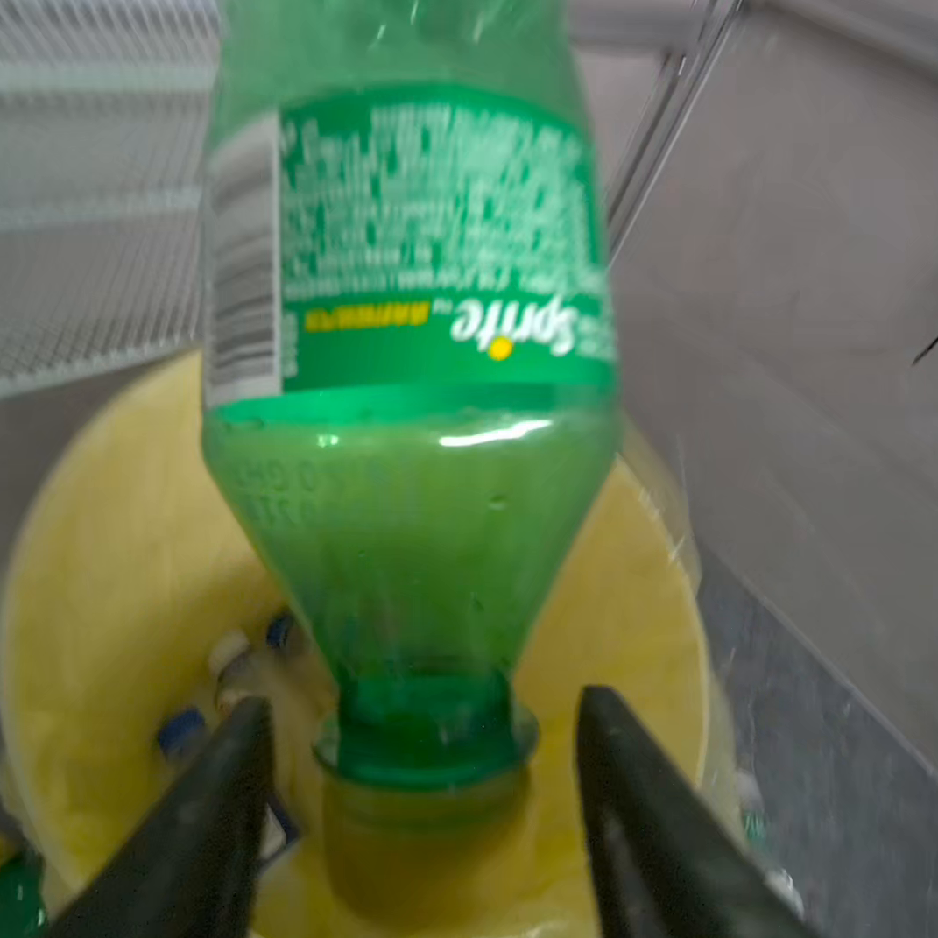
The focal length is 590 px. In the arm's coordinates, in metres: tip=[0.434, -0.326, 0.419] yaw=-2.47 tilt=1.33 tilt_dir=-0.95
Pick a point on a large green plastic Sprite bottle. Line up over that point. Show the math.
Large green plastic Sprite bottle: at (419, 130)
Spot straight below the gripper: below the image
Error right in the image ~ -0.017 m
Error up in the image ~ 0.033 m
Image right, in the arm's axes = (cos(yaw), sin(yaw)) = (cos(-2.47), sin(-2.47)) = (-0.783, -0.622)
Image up, in the arm's axes = (-sin(yaw), cos(yaw)) = (0.622, -0.783)
Move = error right * image right + error up * image up = -0.017 * (-0.783, -0.622) + 0.033 * (0.622, -0.783) = (0.034, -0.015) m
Goal = tip + move = (0.434, -0.326) + (0.034, -0.015) = (0.468, -0.341) m
Length of the move = sqrt(0.034**2 + (-0.015)**2) = 0.037 m
Lined up to begin with (within 0.02 m)? 0.037 >= 0.02, so no
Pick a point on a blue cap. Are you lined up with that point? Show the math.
Blue cap: at (179, 736)
Spot straight below the gripper: below the image
Error right in the image ~ -0.089 m
Error up in the image ~ 0.126 m
Image right, in the arm's axes = (cos(yaw), sin(yaw)) = (cos(-2.47), sin(-2.47)) = (-0.783, -0.622)
Image up, in the arm's axes = (-sin(yaw), cos(yaw)) = (0.622, -0.783)
Move = error right * image right + error up * image up = -0.089 * (-0.783, -0.622) + 0.126 * (0.622, -0.783) = (0.148, -0.043) m
Goal = tip + move = (0.434, -0.326) + (0.148, -0.043) = (0.582, -0.369) m
Length of the move = sqrt(0.148**2 + (-0.043)**2) = 0.154 m
Lined up (within 0.02 m)? 0.154 >= 0.02, so no
